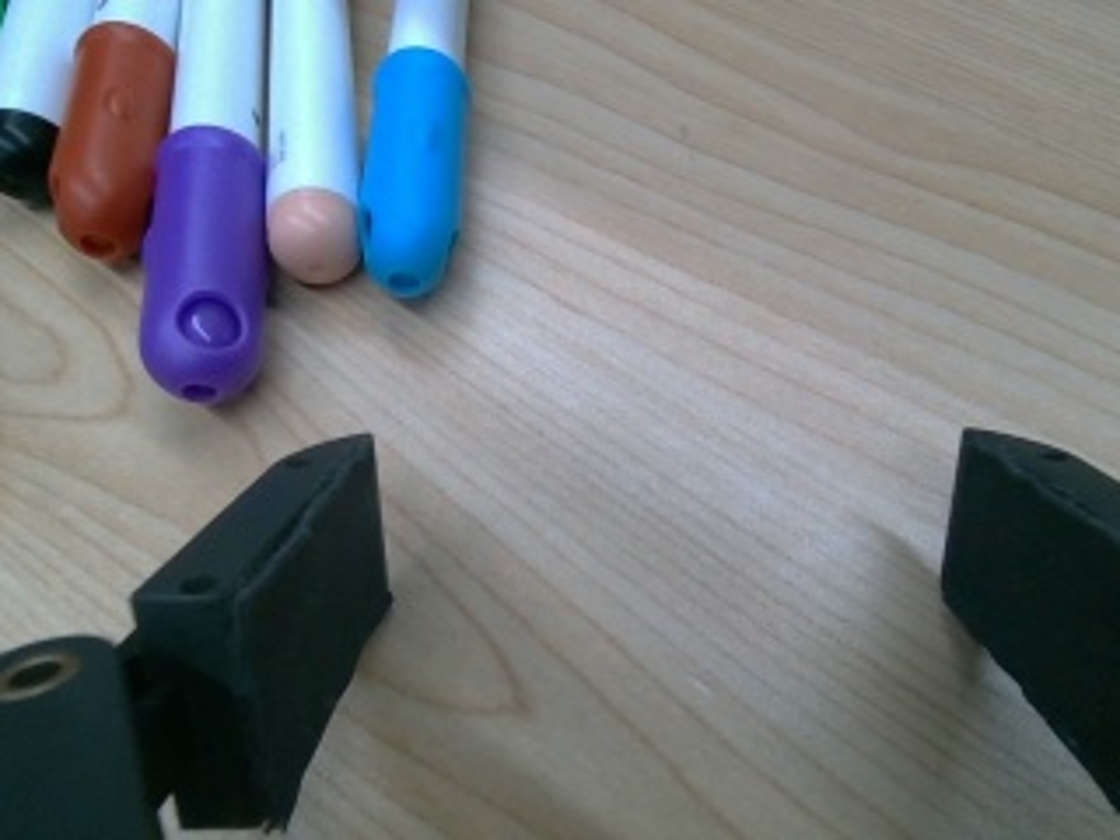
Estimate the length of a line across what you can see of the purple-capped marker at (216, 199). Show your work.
Physical size ~ 1.6 cm
Opposite edges: (154, 197), (262, 202)
Size in pixels = sqrt((262 - 154)**2 + (202 - 197)**2) = 108 px
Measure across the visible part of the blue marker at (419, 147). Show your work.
Physical size ~ 1.5 cm
Opposite edges: (368, 144), (462, 150)
Size in pixels = sqrt((462 - 368)**2 + (150 - 144)**2) = 94 px
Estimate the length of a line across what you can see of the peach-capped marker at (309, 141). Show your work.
Physical size ~ 1.3 cm
Opposite edges: (272, 142), (356, 140)
Size in pixels = sqrt((356 - 272)**2 + (142 - 140)**2) = 84 px
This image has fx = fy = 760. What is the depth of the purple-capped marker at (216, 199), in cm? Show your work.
Distance = focal length * physical size / size in pixels = 760 * 1.6 / 108 = 11.3 cm
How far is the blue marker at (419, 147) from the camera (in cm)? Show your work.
Distance = focal length * physical size / size in pixels = 760 * 1.5 / 94 = 12.1 cm
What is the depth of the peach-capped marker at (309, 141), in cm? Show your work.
Distance = focal length * physical size / size in pixels = 760 * 1.3 / 84 = 11.8 cm
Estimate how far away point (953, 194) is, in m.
0.141
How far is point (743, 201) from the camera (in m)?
0.139
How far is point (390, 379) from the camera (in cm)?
11.9
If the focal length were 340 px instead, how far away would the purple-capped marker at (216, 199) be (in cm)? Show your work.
Distance = focal length * physical size / size in pixels = 340 * 1.6 / 108 = 5.0 cm
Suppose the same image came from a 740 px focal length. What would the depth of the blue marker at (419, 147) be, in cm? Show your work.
Distance = focal length * physical size / size in pixels = 740 * 1.5 / 94 = 11.8 cm
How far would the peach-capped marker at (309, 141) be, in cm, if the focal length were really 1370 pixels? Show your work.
Distance = focal length * physical size / size in pixels = 1370 * 1.3 / 84 = 21.2 cm
